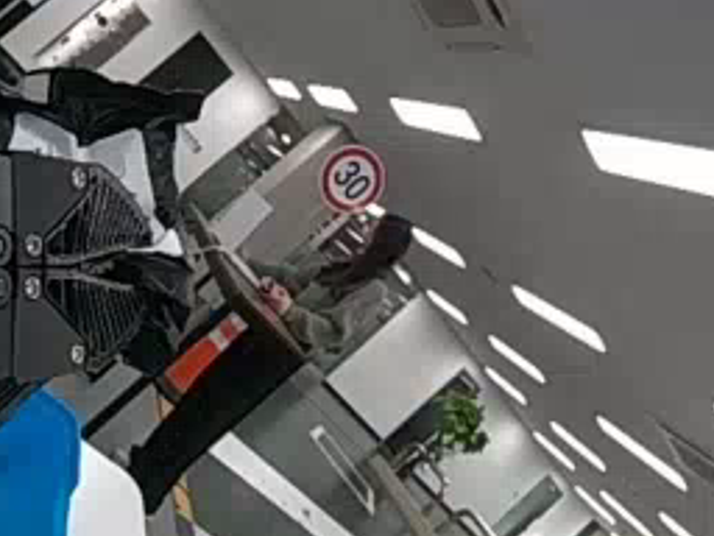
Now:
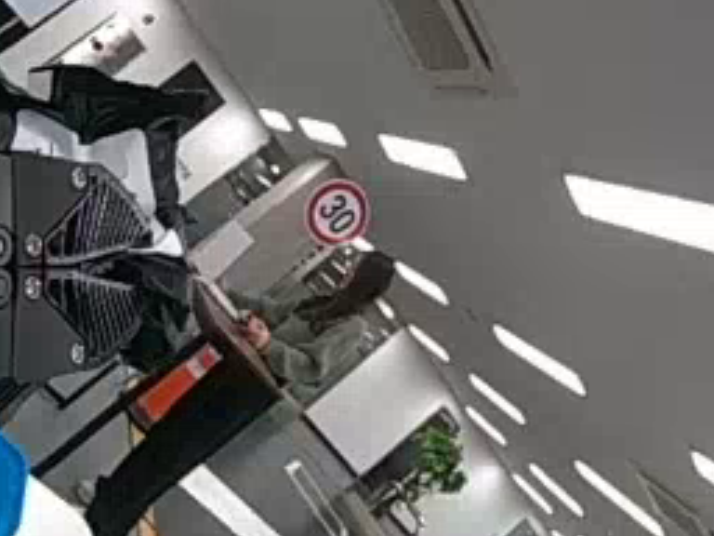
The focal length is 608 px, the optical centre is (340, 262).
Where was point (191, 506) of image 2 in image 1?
[221, 472]
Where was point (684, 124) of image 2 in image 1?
[705, 71]
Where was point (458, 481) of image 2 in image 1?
[480, 441]
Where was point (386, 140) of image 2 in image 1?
[397, 104]
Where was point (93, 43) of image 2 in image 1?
[98, 18]
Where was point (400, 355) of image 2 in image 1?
[417, 321]
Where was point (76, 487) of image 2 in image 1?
[112, 455]
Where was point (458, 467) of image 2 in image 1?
[480, 428]
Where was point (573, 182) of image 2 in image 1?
[591, 138]
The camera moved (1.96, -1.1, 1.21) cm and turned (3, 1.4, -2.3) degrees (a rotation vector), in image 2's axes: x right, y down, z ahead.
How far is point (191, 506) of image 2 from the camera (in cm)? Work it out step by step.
Same point in image 1: (221, 472)
Lens distortion: small
Corrected for the turn = (221, 472) rotated by (-3, -1.4, 2.3) degrees = (194, 504)
Parallax in x = 194 - 191 = 3 px, too small to triangulate
Estimated depth ≈ 351.9 cm
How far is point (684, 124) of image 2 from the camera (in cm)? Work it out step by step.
Same point in image 1: (705, 71)
Lens distortion: small
Corrected for the turn = (705, 71) rotated by (-3, -1.4, 2.3) degrees = (687, 122)
Parallax in x = 687 - 684 = 3 px, too small to triangulate
Estimated depth ≈ 230.1 cm
